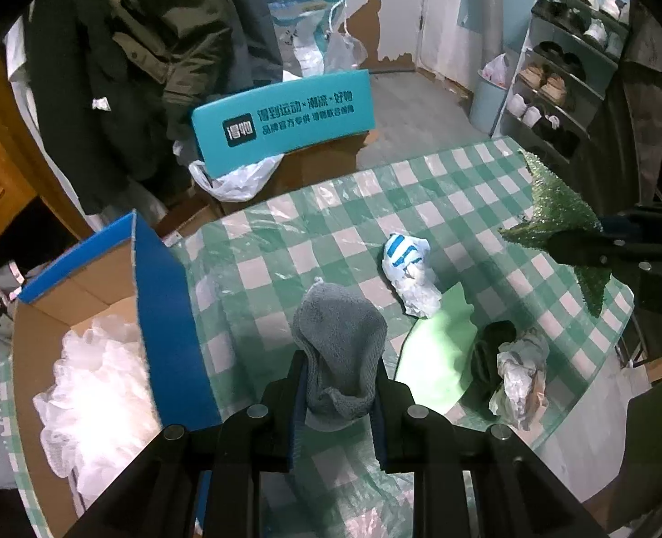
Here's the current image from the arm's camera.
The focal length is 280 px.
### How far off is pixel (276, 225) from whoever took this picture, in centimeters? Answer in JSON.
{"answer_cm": 32.2}

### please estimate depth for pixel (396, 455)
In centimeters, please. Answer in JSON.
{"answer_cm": 6.1}

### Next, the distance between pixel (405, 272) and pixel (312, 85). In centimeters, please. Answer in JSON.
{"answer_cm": 39.0}

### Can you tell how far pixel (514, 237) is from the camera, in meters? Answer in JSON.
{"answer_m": 0.137}

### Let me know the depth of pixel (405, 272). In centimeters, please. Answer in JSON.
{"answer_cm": 26.6}

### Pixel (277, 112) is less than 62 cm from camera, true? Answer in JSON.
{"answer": true}

